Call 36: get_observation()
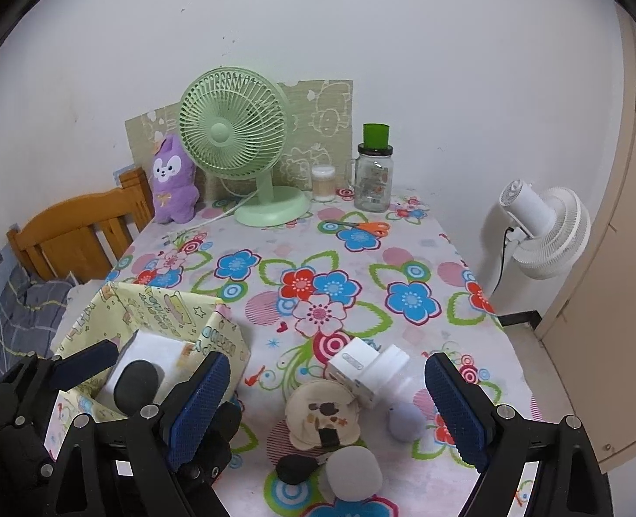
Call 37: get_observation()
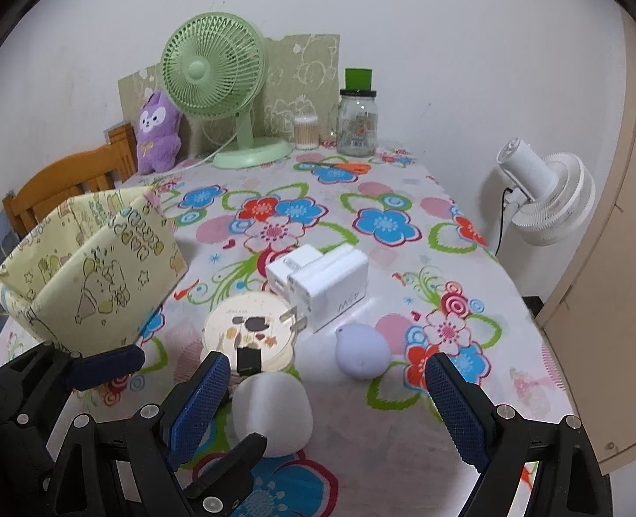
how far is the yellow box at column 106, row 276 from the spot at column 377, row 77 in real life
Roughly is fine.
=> Roughly 0.65 m.
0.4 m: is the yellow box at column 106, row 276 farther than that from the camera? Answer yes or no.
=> No.
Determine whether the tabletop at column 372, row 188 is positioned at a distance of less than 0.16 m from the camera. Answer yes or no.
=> No.
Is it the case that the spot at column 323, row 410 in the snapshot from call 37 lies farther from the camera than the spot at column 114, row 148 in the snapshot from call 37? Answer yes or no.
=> No.
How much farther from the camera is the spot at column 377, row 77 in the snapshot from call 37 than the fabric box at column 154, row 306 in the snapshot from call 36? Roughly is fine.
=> 0.25 m.
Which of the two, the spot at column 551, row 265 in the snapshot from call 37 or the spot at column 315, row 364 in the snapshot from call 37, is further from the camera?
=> The spot at column 551, row 265 in the snapshot from call 37.
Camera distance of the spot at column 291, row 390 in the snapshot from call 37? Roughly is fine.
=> Roughly 0.14 m.
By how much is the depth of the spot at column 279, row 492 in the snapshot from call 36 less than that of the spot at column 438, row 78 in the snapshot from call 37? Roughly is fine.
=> 0.34 m.
